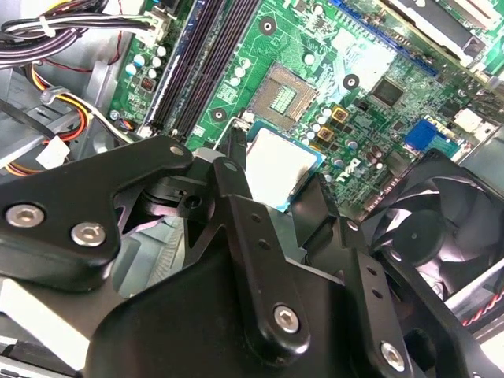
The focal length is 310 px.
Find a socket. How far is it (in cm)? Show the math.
Location: (283, 96)
Endpoints: (262, 85), (305, 111)
Size in pixels = sqrt((305 - 262)^2 + (111 - 85)^2) = 50 px
Physical size ≈ 4.0 cm
Distance = focal length * physical size / size in pixels = 310 * 4.0 / 50 = 24.8 cm
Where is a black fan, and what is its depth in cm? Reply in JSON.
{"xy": [441, 237], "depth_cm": 17.4}
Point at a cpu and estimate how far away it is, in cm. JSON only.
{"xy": [279, 167], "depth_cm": 14.9}
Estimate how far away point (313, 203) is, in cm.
14.1
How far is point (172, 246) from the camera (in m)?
0.311
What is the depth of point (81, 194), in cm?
7.2
